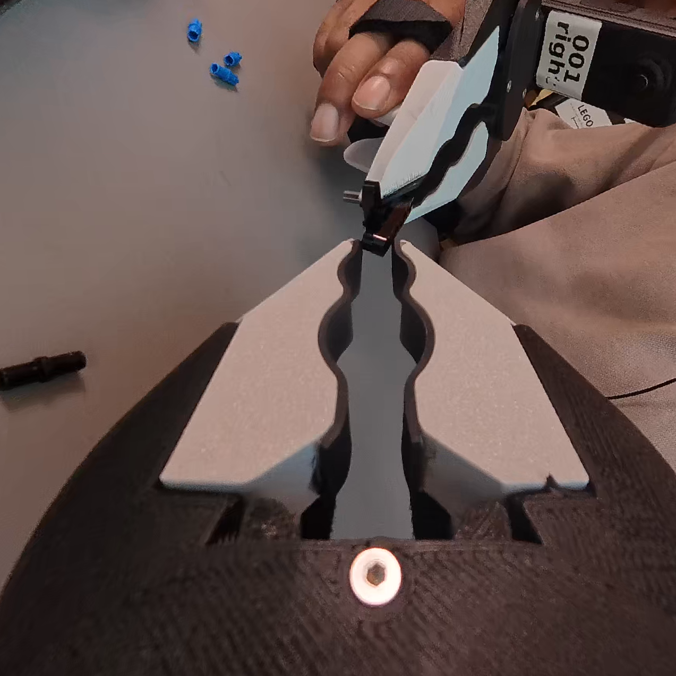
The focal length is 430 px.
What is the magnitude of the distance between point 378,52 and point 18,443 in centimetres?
17.6

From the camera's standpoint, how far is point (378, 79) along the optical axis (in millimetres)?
153

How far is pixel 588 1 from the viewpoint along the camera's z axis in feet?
0.60

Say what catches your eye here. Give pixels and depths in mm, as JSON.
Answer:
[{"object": "loose black pin", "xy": [39, 370], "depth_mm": 103}]

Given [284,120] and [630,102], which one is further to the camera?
[284,120]

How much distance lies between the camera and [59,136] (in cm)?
12.7

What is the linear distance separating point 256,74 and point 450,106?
13.1 centimetres

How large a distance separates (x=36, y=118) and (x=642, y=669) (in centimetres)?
17.0

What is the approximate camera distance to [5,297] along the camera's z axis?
10.6 centimetres

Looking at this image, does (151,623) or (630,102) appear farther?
(630,102)

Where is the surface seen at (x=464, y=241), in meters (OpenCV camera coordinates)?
(0.134, -0.104, 0.421)

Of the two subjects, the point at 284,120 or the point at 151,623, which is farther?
the point at 284,120

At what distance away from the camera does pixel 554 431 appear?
0.07m

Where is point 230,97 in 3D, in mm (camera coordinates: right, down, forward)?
(-51, -119, 199)

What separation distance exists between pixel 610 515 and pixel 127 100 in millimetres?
183

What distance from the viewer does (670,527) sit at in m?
0.06

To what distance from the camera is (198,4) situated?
0.666 feet

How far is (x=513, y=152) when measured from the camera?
357mm
